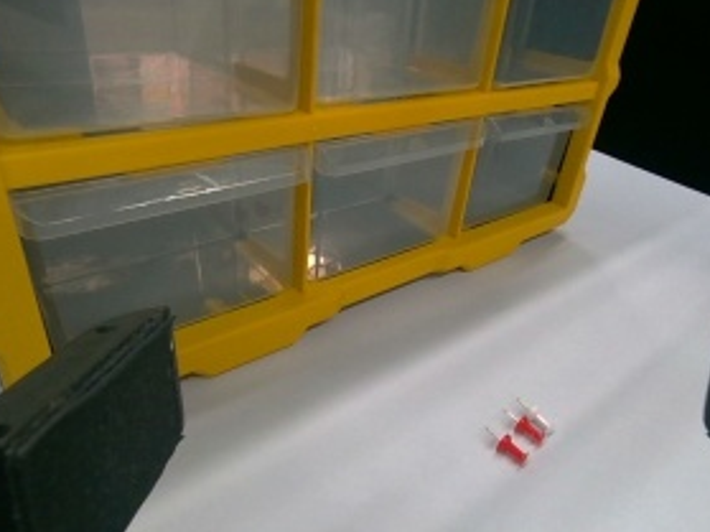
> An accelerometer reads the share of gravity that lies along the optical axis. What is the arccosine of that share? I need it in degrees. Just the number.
58
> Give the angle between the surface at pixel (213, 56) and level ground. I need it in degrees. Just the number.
89
